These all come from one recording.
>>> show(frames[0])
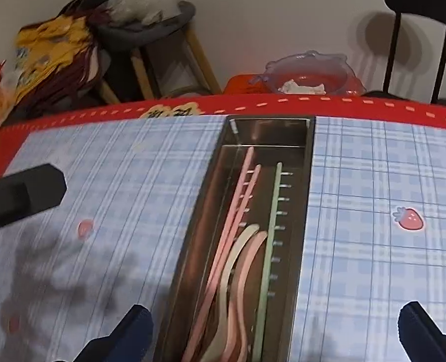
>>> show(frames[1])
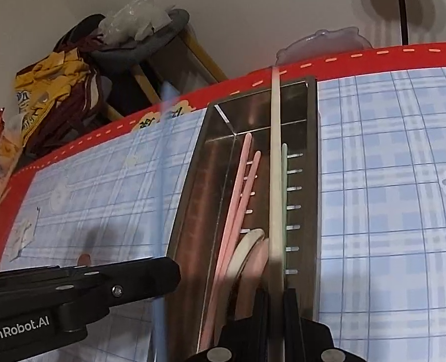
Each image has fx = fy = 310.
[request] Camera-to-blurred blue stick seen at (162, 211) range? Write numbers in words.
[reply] Twenty-eight centimetres
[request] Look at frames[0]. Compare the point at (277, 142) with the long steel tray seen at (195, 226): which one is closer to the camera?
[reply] The long steel tray seen at (195, 226)
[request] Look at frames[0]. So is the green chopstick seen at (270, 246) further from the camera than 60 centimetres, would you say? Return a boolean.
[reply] False
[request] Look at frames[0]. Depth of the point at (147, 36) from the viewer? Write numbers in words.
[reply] Eighty-five centimetres
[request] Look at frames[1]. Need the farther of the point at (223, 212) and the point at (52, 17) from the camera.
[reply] The point at (52, 17)
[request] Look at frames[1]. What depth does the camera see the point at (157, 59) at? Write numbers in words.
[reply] One hundred sixteen centimetres
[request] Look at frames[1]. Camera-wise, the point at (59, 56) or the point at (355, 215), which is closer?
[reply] The point at (355, 215)
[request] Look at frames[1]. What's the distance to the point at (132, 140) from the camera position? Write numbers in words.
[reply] Thirty-nine centimetres
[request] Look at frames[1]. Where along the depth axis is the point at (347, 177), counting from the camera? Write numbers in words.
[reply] Twenty centimetres
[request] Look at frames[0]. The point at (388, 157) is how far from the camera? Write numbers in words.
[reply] Twenty-nine centimetres
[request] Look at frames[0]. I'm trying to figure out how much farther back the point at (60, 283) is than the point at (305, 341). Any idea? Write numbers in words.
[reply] Ten centimetres
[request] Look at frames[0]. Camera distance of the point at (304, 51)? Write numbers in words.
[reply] One hundred five centimetres
